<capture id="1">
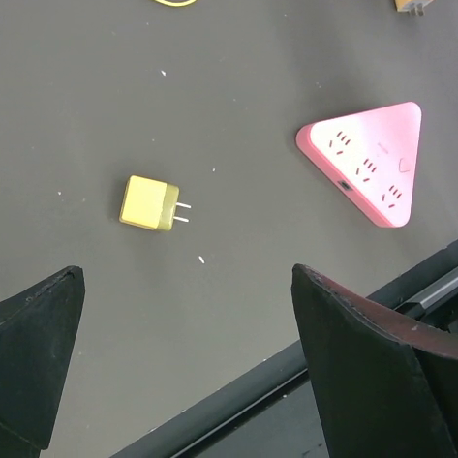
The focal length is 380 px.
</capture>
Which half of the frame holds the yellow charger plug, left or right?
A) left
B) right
A
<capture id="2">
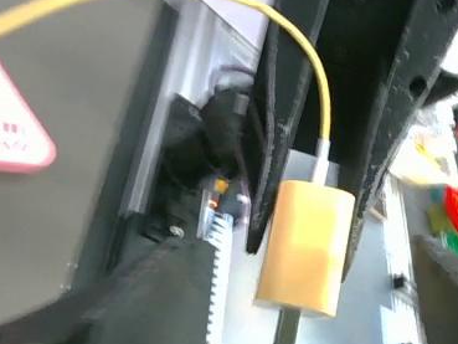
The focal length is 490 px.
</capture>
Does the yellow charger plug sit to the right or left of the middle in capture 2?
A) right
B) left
A
